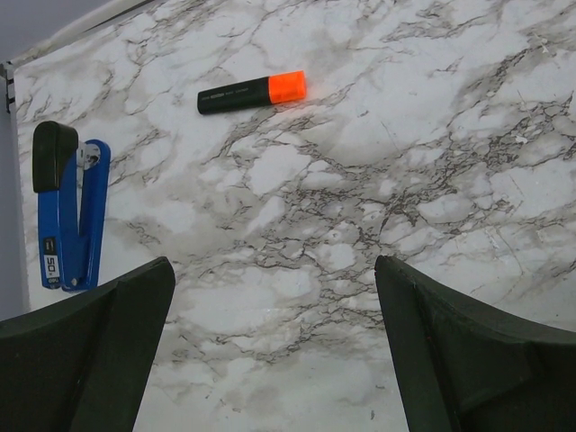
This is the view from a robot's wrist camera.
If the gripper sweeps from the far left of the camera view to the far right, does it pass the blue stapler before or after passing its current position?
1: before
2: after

1

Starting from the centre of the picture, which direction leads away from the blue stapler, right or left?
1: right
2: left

1

